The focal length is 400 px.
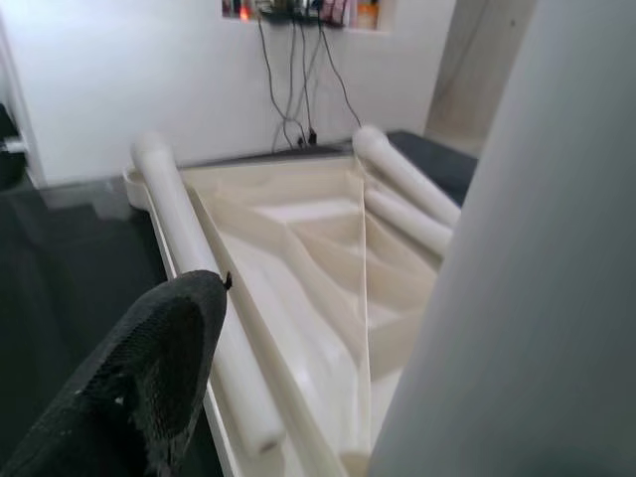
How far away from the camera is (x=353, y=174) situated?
519mm

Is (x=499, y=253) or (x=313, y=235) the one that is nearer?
(x=499, y=253)

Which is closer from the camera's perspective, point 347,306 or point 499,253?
point 499,253

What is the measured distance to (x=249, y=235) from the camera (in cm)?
39.6

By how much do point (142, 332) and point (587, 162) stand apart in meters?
0.08

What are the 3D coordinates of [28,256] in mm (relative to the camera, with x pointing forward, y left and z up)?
(365, 267, -24)

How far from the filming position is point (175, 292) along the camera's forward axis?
8.4 centimetres

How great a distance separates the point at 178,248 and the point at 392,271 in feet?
0.63

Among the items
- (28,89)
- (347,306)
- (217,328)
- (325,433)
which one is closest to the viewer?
(217,328)

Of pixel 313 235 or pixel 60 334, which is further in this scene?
pixel 313 235

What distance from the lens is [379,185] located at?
504 mm

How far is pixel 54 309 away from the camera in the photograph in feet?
1.03

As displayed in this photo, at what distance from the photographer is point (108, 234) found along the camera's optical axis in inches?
16.11

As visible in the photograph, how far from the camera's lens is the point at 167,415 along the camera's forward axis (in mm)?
72

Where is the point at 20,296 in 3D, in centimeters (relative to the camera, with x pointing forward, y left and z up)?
(32.3, 24.2, -5.4)

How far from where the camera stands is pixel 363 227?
419 millimetres

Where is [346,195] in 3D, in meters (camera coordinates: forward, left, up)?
(0.511, -0.034, 0.045)

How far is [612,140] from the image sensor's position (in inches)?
2.54

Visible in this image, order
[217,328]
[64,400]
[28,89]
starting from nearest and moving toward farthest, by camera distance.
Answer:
[64,400]
[217,328]
[28,89]

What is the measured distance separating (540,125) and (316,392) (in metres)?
0.22

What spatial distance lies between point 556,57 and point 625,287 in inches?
1.75

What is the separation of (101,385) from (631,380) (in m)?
0.09
